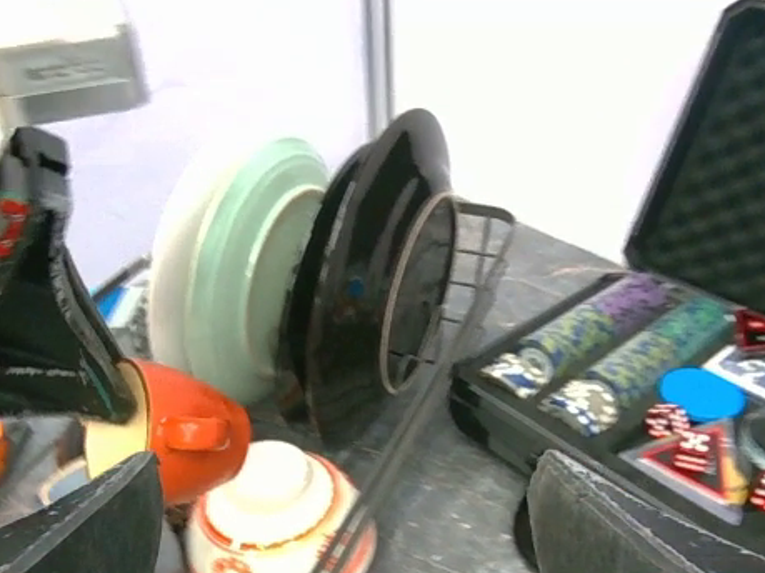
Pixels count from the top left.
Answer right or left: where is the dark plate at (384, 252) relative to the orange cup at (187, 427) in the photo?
right

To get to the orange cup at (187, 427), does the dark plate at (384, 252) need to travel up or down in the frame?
down

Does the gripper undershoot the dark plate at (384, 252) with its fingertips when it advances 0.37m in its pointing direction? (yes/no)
No.

